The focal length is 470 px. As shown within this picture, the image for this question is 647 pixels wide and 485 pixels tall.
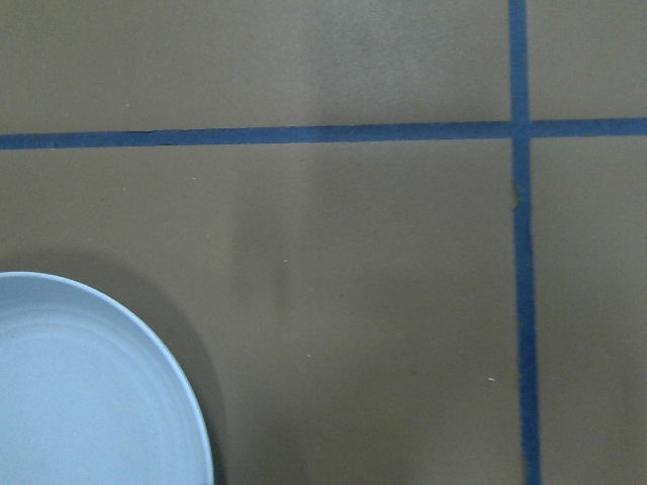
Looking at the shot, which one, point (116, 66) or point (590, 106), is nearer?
point (590, 106)

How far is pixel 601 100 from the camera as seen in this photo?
26.2 cm

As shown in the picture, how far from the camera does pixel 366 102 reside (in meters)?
0.276

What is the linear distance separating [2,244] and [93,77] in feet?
0.395

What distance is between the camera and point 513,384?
0.258 m

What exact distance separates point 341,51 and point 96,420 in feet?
0.867

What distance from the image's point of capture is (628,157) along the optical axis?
259mm

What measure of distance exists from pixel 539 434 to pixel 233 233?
20.6 centimetres

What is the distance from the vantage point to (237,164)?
282 millimetres

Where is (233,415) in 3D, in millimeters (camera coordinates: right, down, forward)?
(-54, 102, 273)

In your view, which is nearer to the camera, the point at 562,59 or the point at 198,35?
the point at 562,59

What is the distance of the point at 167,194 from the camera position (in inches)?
11.24

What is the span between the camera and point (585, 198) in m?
0.260

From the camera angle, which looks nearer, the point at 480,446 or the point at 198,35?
the point at 480,446

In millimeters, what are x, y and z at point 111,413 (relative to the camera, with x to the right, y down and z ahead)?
(-126, 102, 276)

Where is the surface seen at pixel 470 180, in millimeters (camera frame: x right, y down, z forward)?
(83, -35, 267)

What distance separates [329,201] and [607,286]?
16.1 cm

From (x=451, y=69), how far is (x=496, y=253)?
0.110m

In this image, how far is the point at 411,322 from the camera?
0.266m

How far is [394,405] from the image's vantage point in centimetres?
26.4

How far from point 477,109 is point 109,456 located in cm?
29.5
